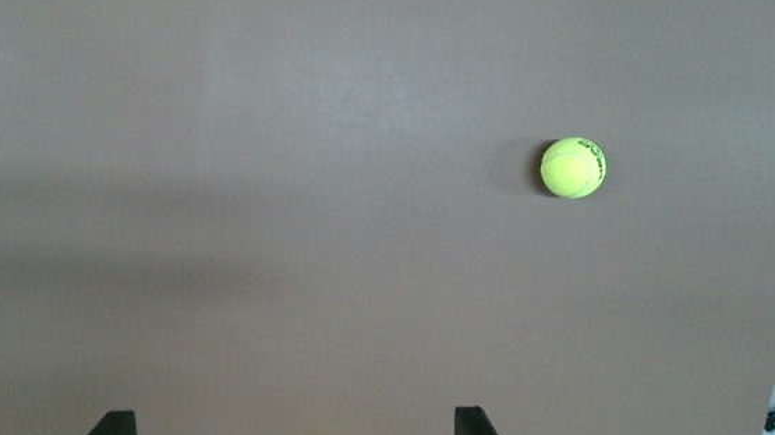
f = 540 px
Prompt: Camera distance of the ball at pixel (574, 168) (m)?
Response: 0.568 meters

Prompt: In this image, is the ball at pixel (574, 168) narrower than 0.1 meters? Reply YES or NO.
Response: YES

